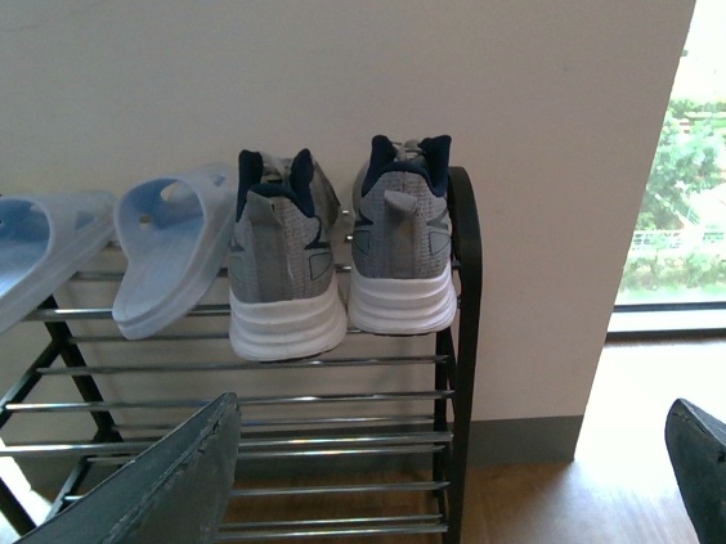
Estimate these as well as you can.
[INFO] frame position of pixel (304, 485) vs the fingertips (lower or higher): lower
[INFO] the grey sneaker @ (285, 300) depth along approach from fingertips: 220 mm
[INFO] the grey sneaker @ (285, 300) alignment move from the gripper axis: 94 mm left / 105 mm down
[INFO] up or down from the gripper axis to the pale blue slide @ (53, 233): down
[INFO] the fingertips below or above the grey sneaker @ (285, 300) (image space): below
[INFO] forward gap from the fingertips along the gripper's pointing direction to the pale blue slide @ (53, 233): 293 mm
